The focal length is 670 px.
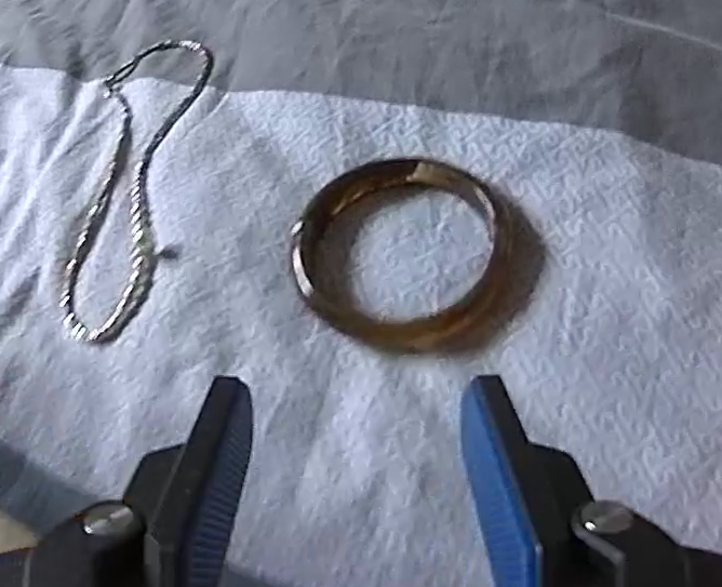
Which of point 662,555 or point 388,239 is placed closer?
point 662,555

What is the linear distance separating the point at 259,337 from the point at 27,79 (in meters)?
0.236

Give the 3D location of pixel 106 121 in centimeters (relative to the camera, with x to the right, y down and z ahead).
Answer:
(-12.2, -8.0, 29.4)

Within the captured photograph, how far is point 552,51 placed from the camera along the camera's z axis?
0.257 meters

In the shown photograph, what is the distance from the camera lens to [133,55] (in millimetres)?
321

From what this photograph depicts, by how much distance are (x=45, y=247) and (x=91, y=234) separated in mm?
23

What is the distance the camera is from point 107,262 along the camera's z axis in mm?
250

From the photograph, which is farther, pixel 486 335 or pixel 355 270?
pixel 355 270

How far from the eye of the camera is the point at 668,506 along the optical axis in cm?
17.1

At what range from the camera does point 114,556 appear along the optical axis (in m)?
0.074

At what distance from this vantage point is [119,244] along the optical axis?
0.253 m

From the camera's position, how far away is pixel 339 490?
7.53 inches

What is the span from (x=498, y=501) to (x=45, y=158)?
0.279 m

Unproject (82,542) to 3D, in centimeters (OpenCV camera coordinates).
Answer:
(-3.5, 3.2, 7.5)

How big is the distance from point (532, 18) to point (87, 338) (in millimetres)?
228

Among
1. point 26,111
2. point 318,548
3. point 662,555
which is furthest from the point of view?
point 26,111

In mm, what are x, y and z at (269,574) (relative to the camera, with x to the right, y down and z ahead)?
(-26, 83, 181)

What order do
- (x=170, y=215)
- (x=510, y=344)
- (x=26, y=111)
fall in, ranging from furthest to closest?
1. (x=26, y=111)
2. (x=170, y=215)
3. (x=510, y=344)

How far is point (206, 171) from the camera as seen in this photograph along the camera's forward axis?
0.864ft

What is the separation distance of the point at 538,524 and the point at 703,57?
23.9 centimetres

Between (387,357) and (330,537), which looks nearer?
(330,537)

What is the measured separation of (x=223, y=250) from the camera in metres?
0.242

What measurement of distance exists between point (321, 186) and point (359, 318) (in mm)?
60
